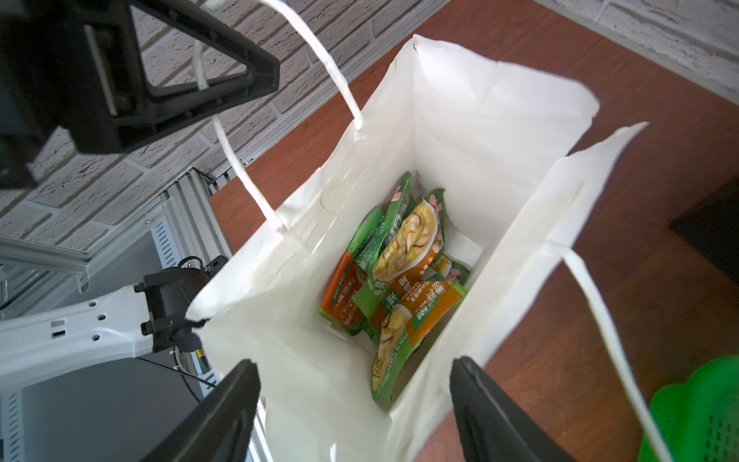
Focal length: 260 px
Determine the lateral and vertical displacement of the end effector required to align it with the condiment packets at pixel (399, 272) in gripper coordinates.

The in-plane displacement from the gripper axis to the condiment packets at pixel (399, 272) amounts to 40 millimetres to the right and 70 millimetres down.

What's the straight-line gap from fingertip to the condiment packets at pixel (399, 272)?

The condiment packets at pixel (399, 272) is 177 millimetres away.

